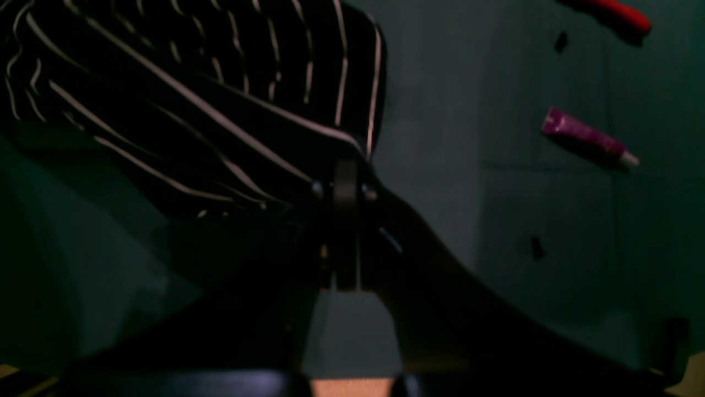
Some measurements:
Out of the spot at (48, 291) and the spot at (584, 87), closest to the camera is the spot at (48, 291).
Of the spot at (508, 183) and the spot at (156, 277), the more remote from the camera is the spot at (508, 183).
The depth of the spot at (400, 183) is 23.9 centimeters.
